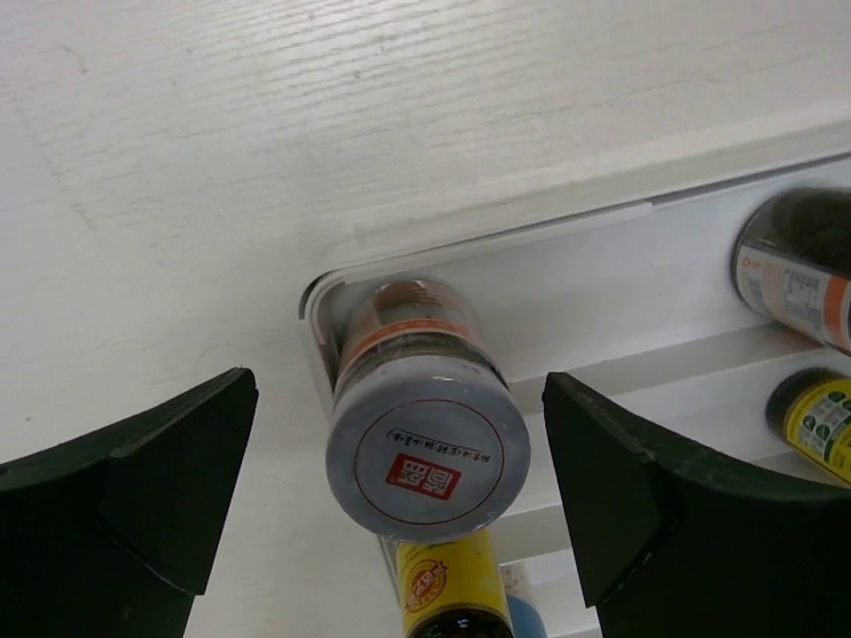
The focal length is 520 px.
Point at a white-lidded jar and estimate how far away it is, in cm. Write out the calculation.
Position in the image: (427, 459)
Opposite edges: (335, 399), (524, 424)
Size in the image = √((524 − 335)² + (424 − 399)²) = 191 px
Actual size ≈ 5.6 cm
Depth = focal length × actual size ÷ size in the image = 520 × 5.6 ÷ 191 = 15.2 cm
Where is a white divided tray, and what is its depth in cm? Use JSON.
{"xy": [618, 298], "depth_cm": 24.2}
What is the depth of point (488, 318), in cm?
24.2
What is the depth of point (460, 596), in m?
0.17
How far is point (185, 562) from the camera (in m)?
0.11
